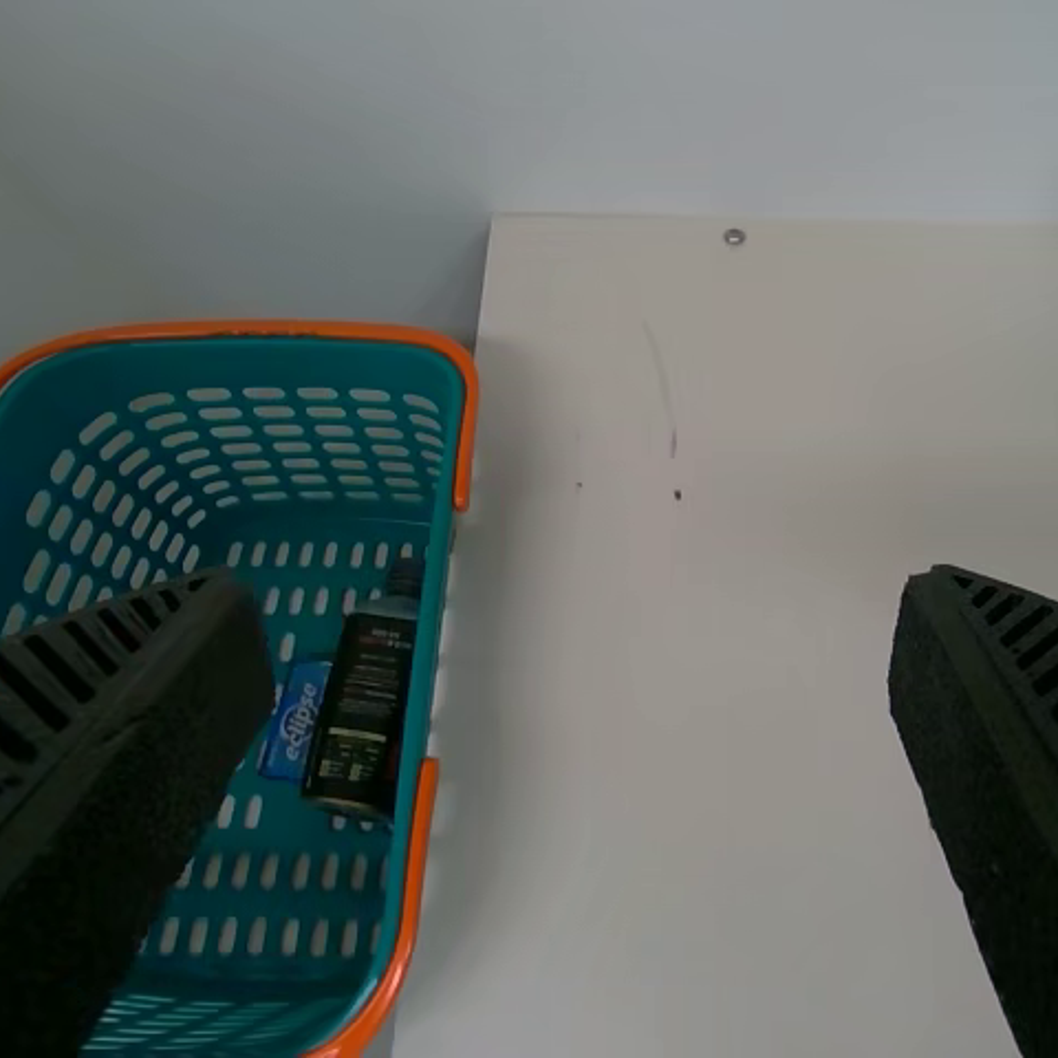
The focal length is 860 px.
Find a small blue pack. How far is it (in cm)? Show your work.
Location: (296, 715)
Endpoints: (278, 778), (307, 663)
Apparent size = √((307 − 278)² + (778 − 663)²) = 119 px
Actual size ≈ 7.4 cm
Depth = focal length × actual size / apparent size = 860 × 7.4 / 119 = 53.5 cm
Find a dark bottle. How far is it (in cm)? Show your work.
Location: (355, 759)
Endpoints: (345, 811), (381, 598)
Apparent size = √((381 − 345)² + (811 − 598)²) = 216 px
Actual size ≈ 12.9 cm
Depth = focal length × actual size / apparent size = 860 × 12.9 / 216 = 51.4 cm
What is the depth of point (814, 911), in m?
0.403
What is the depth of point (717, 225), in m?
0.603
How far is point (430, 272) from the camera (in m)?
0.659
